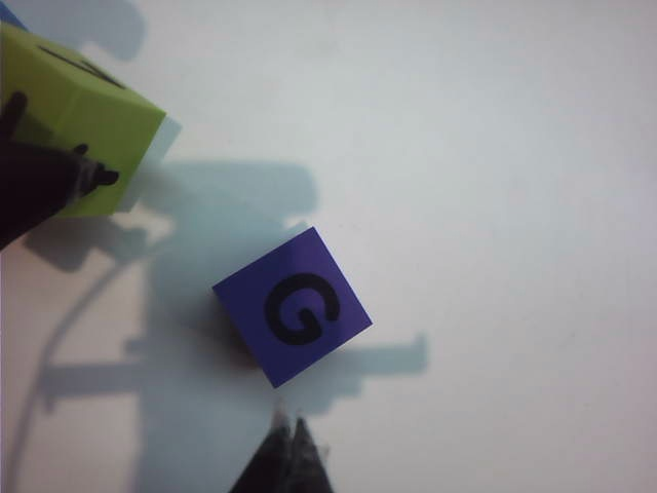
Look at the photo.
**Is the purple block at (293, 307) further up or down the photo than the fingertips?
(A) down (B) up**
B

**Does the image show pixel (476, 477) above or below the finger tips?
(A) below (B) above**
A

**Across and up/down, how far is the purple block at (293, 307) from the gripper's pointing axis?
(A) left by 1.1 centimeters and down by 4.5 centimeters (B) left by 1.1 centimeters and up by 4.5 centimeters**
A

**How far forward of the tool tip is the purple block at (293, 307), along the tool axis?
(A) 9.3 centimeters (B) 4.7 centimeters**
A

